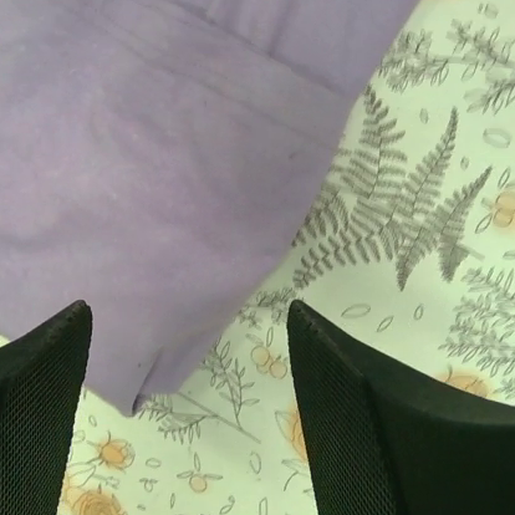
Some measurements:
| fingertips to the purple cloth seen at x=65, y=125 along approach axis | 0.128 meters. |
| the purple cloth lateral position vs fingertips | Left: 0.064 meters. |
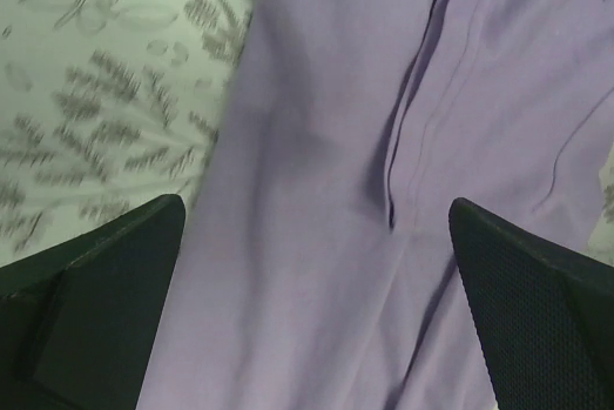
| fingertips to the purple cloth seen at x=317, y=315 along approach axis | 0.005 meters. |
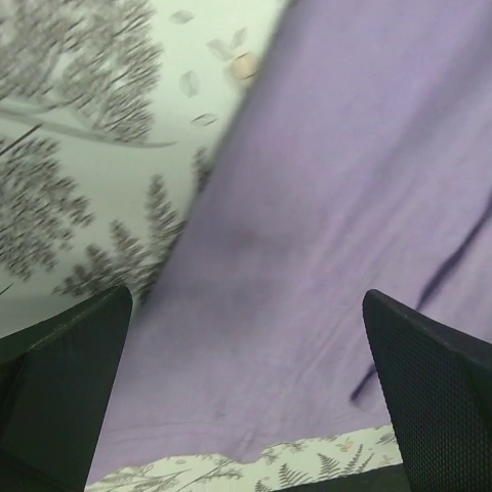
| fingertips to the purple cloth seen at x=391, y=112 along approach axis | 0.066 meters. |
